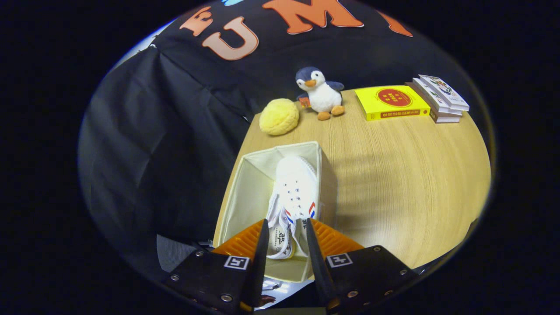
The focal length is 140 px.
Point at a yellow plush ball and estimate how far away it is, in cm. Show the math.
Location: (278, 119)
Endpoints: (260, 116), (299, 116)
Size in pixels = 299 − 260 = 39 px
Real size ≈ 14.6 cm
Distance = focal length × real size / size in pixels = 140 × 14.6 / 39 = 52.4 cm
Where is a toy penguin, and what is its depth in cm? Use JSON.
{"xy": [323, 95], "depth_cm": 42.9}
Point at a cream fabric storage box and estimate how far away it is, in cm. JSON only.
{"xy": [255, 172], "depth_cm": 35.4}
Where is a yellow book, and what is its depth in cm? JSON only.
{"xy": [391, 101], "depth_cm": 34.3}
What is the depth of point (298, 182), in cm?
26.3
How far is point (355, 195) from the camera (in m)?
0.313
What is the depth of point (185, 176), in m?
0.754
